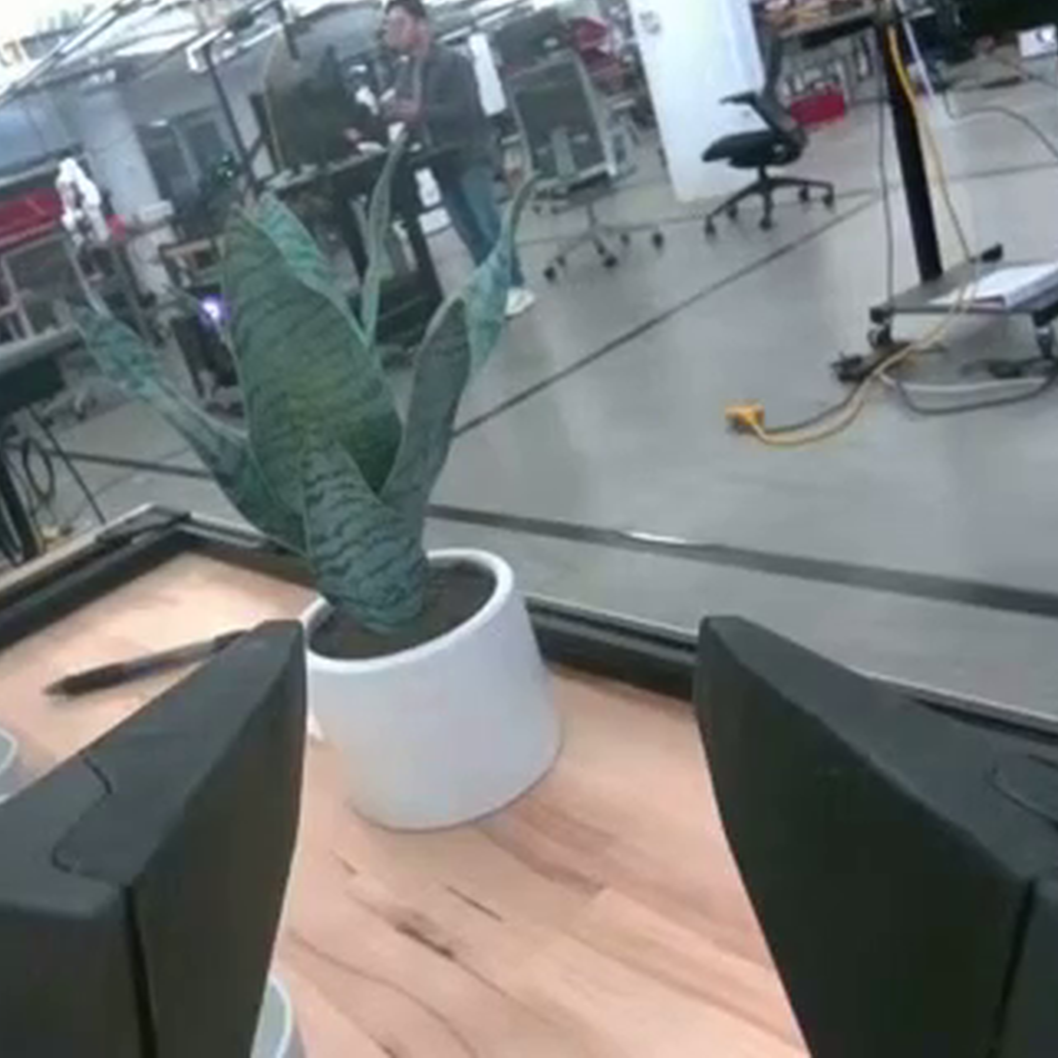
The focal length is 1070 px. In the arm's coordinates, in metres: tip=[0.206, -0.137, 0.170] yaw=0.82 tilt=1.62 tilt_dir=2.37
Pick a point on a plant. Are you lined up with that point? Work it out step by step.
Plant: pixel (324, 466)
Going straight down, the gripper lands: below the picture
Gap right in the picture ≈ -0.050 m
Gap up in the picture ≈ 0.254 m
Picture right, in the arm's axes = (cos(yaw), sin(yaw)) = (cos(0.82), sin(0.82)) = (0.682, 0.731)
Picture up, in the arm's axes = (-sin(yaw), cos(yaw)) = (-0.731, 0.682)
Move = gap right × picture right + gap up × picture up = -0.050 × (0.682, 0.731) + 0.254 × (-0.731, 0.682) = (-0.220, 0.137) m
New position = tip + move = (0.206, -0.137) + (-0.220, 0.137) = (-0.014, 0.000) m
Distance to move = √((-0.220)² + 0.137²) = 0.259 m
Lined up (within 0.02 m)? 0.259 ≥ 0.02, so no
